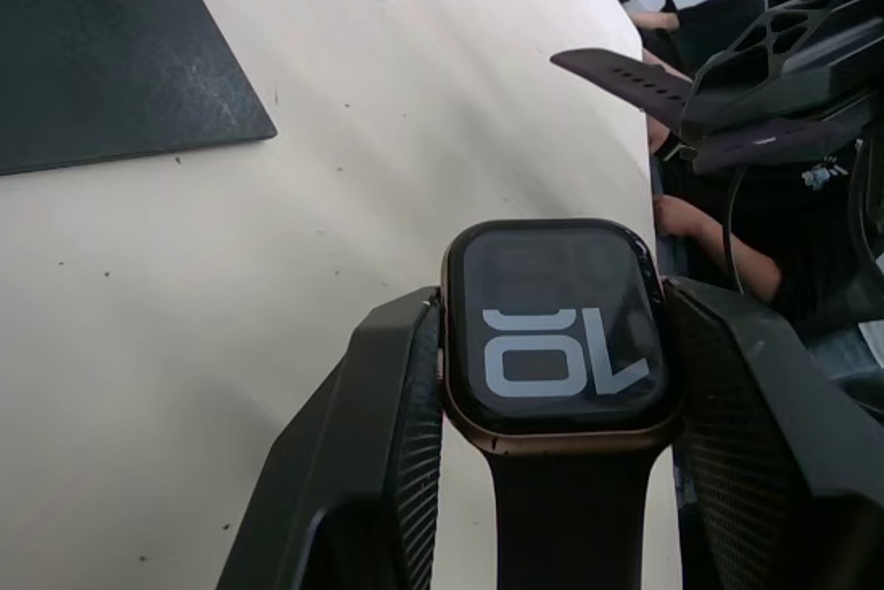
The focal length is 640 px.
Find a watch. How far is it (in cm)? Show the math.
Pixel: (561, 371)
Opposite edges: (458, 427), (677, 423)
Apparent span = √((677 - 458)² + (427 - 423)²) = 219 px
Physical span ≈ 2.8 cm
Distance from the camera = focal length · physical span / apparent span = 640 · 2.8 / 219 = 8.2 cm
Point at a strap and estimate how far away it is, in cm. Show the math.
Pixel: (570, 510)
Opposite edges: (498, 541), (641, 541)
Apparent span = 641 - 498 = 143 px
Physical span ≈ 2.0 cm
Distance from the camera = focal length · physical span / apparent span = 640 · 2.0 / 143 = 9.0 cm
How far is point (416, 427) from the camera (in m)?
0.071
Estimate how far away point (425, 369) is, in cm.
8.2
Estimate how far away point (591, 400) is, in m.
0.083
